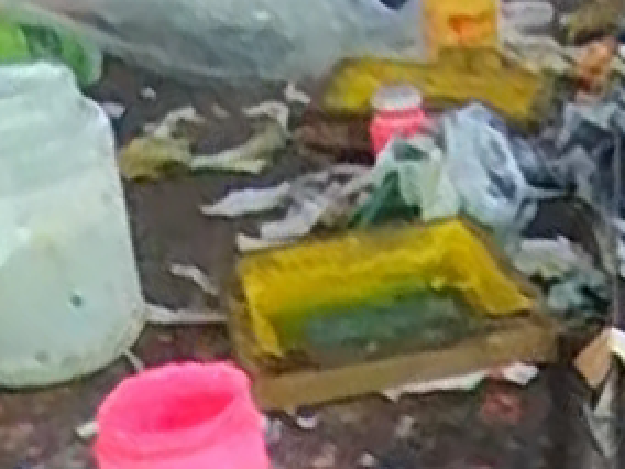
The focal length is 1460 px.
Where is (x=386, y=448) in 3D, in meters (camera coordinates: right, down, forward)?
(0.054, 0.155, 1.069)

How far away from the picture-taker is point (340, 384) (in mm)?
1177

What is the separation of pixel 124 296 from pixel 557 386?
38.5 cm

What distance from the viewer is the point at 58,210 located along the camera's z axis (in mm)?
1206

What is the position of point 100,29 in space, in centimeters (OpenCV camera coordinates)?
(-31.5, -30.5, 219.4)

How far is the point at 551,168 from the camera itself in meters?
1.545

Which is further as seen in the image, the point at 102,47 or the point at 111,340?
the point at 102,47

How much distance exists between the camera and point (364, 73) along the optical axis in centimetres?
178.7

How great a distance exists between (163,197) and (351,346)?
0.542 m

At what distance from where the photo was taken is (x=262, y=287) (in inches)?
53.85

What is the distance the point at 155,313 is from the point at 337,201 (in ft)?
0.824

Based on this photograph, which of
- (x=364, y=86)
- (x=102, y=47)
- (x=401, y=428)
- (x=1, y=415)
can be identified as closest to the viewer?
(x=401, y=428)

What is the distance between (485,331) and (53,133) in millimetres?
390

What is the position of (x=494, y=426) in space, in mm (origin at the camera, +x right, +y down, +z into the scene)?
(136, 143, 1092)

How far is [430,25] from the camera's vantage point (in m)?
1.950

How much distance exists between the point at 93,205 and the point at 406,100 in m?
0.415

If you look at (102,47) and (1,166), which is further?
(102,47)

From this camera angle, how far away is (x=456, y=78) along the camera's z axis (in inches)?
72.15

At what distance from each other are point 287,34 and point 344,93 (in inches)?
11.89

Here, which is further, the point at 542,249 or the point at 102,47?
the point at 102,47

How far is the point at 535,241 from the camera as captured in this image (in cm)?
139.4

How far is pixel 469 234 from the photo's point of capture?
54.34 inches

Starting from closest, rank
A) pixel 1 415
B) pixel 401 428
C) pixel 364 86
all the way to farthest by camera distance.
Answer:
1. pixel 401 428
2. pixel 1 415
3. pixel 364 86
